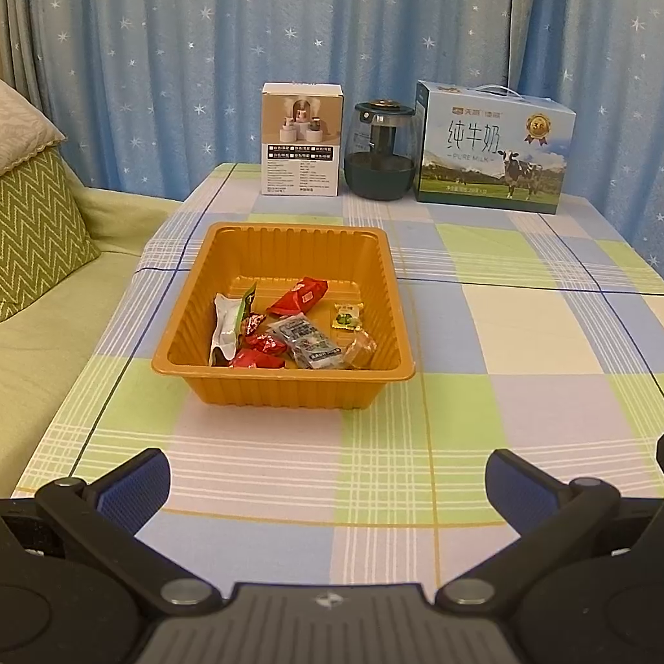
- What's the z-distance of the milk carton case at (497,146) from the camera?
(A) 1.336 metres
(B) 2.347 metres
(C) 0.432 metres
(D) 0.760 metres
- D
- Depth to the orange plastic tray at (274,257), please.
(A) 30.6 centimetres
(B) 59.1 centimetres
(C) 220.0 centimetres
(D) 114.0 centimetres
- B
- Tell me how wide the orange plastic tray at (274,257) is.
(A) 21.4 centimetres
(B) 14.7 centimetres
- A
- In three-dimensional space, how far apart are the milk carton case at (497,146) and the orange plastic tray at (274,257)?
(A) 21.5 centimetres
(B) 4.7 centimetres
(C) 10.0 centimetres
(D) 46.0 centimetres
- D
